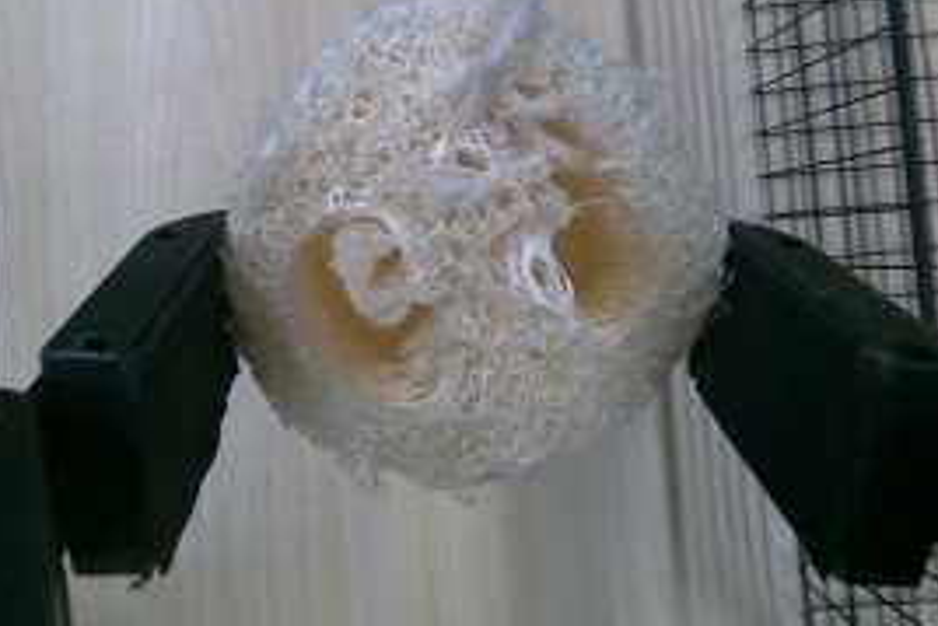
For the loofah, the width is 2 in.
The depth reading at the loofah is 3 in.
